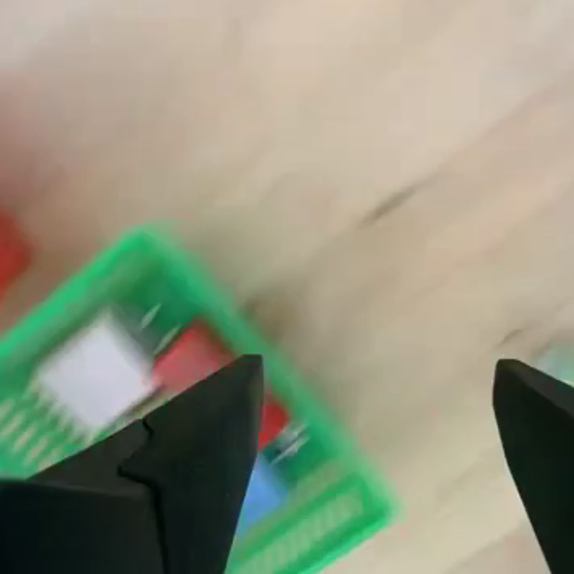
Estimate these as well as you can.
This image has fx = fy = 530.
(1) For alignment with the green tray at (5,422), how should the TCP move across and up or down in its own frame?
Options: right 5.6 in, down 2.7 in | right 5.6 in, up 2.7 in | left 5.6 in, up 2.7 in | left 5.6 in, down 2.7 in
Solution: left 5.6 in, down 2.7 in
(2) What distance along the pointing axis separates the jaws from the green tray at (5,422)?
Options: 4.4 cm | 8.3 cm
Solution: 8.3 cm
